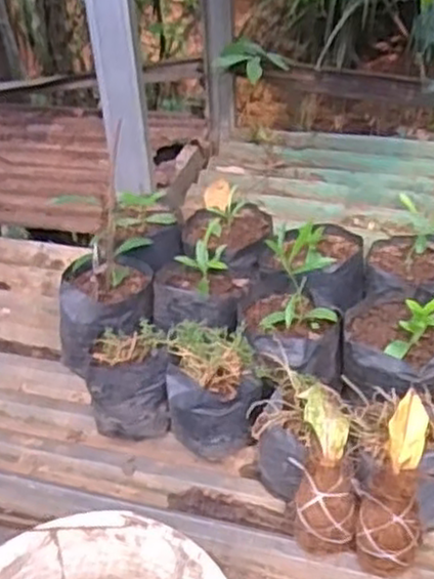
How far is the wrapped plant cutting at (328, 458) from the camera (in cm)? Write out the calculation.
Endpoints: (325, 386), (324, 554)
Real size ≈ 20.1 cm
Size in pixels = sqrt((325 - 324)^2 + (554 - 386)^2) = 168 px
Focal length ≈ 750 px
Depth = focal length * real size / size in pixels = 750 * 20.1 / 168 = 89.7 cm
